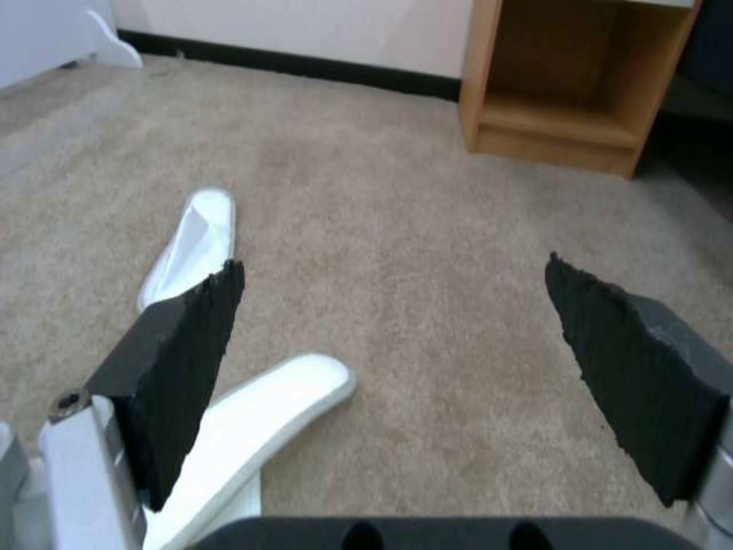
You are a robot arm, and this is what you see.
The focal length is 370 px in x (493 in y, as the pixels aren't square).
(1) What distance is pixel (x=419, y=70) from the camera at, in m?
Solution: 1.140 m.
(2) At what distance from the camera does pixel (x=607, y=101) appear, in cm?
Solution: 99.2 cm.
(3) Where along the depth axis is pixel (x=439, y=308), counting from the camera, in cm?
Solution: 54.3 cm.
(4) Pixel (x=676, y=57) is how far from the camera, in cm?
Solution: 76.6 cm.
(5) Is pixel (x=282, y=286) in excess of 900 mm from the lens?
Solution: No.
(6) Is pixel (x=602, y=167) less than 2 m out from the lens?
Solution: Yes.
